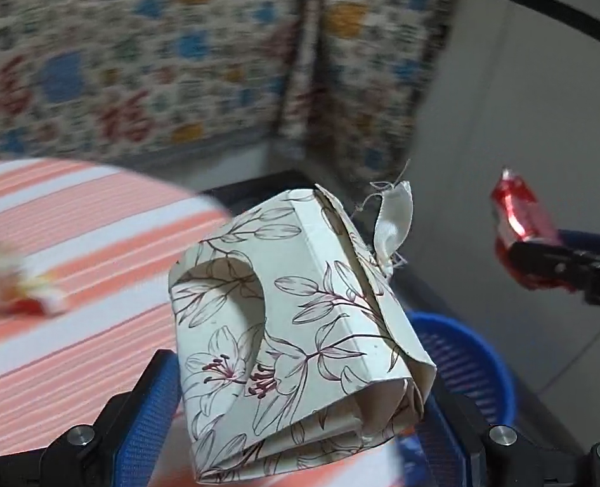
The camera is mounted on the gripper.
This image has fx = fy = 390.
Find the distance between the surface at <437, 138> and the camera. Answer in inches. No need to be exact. Roughly 29 in.
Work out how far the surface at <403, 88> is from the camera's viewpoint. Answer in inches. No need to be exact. Roughly 28 in.
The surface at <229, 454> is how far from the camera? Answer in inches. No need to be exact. Roughly 3 in.
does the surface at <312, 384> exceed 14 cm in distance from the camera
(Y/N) N.
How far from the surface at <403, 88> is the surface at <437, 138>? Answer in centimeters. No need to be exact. Roughly 12 cm.
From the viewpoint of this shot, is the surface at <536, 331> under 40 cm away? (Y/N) N.
